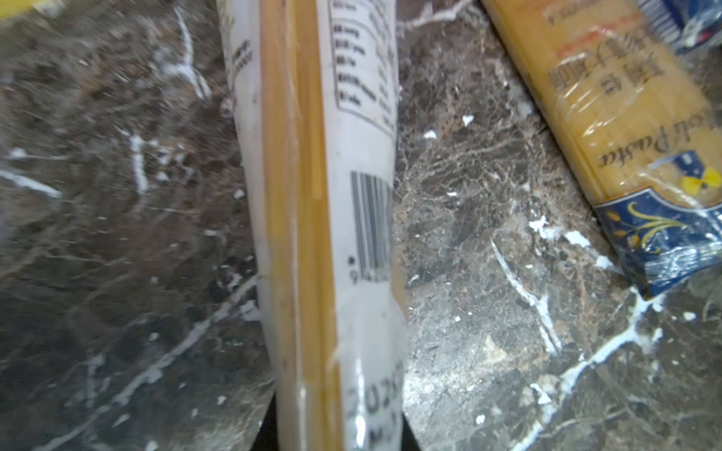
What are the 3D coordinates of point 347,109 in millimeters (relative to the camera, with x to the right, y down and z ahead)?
(-3, -23, 60)

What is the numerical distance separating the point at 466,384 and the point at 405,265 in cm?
7.3

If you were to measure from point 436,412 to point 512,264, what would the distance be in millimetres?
95

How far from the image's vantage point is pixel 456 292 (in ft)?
0.62

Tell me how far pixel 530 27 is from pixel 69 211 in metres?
0.32

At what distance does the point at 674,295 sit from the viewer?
20.2cm

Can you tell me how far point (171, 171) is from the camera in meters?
0.18

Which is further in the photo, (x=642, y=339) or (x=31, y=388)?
(x=642, y=339)

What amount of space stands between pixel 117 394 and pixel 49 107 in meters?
0.18

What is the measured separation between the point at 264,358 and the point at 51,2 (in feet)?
0.93

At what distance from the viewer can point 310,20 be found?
6.3cm

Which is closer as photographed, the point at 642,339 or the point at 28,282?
the point at 28,282

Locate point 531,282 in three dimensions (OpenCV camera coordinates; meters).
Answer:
(0.105, 0.032, 0.194)

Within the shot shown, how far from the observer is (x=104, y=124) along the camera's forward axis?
178mm

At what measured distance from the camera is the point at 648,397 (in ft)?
0.63

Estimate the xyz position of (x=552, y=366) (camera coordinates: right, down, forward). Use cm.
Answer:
(11.3, 7.8, 18.9)

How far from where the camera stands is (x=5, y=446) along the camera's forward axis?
153mm

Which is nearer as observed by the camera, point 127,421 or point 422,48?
point 127,421

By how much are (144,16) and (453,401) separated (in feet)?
1.04

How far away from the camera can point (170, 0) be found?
19.2cm

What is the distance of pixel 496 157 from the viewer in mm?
202
